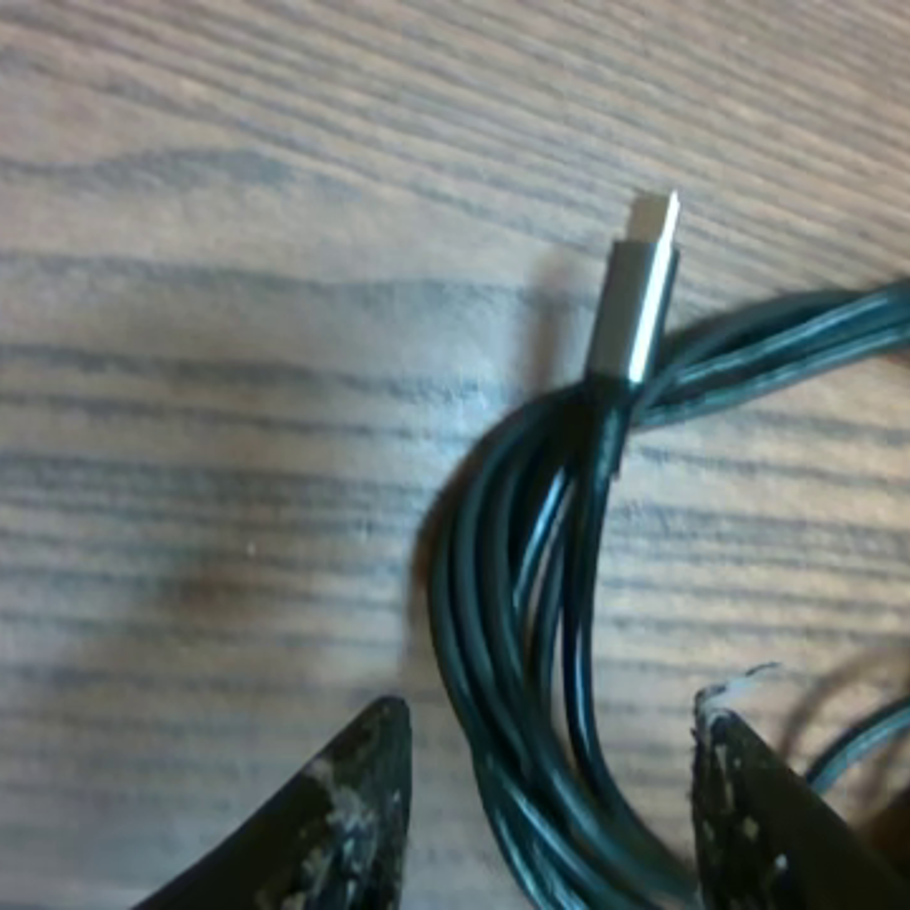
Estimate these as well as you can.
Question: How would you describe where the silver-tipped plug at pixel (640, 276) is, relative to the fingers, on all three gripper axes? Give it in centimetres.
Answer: 1.2 to the right, 4.2 up, 5.2 forward

